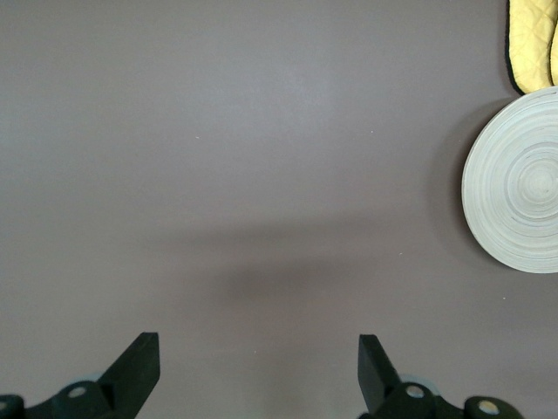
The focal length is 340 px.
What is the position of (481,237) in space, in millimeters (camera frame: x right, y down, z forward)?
(328, 40, 550)

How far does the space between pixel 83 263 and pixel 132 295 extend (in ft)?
0.323

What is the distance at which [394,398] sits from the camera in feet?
0.334

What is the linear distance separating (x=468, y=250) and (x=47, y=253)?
2.371 ft

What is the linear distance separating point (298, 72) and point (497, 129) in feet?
1.061

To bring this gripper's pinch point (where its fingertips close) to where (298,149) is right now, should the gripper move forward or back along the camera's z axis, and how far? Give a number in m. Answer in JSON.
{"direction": "forward", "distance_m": 0.381}

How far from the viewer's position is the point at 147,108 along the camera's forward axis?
531 mm

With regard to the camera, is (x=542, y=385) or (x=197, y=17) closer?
(x=197, y=17)

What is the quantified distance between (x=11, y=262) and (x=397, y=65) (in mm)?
716

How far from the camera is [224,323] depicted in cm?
59.5

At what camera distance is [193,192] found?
553mm

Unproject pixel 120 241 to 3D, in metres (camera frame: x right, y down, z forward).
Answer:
(-0.271, 0.047, 0.567)

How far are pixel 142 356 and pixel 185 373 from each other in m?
0.546

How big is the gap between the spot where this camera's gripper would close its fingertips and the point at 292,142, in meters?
0.419

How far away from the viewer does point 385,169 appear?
0.555m

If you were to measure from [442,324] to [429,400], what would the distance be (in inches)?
22.77

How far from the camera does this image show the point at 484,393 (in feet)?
2.068

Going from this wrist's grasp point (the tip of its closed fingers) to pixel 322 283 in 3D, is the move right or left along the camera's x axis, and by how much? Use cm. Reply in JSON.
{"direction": "right", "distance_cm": 8.0}

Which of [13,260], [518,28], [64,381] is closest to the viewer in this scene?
[518,28]

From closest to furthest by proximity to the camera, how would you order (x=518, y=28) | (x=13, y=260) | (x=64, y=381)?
(x=518, y=28)
(x=13, y=260)
(x=64, y=381)

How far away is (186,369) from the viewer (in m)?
0.610

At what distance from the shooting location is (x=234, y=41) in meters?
0.517

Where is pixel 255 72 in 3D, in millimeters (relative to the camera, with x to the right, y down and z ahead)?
(-40, -220, 525)

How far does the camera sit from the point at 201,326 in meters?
0.595

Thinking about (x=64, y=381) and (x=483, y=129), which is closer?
(x=483, y=129)

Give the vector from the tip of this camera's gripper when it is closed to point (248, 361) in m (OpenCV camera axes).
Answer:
(-0.049, 0.206, 0.445)
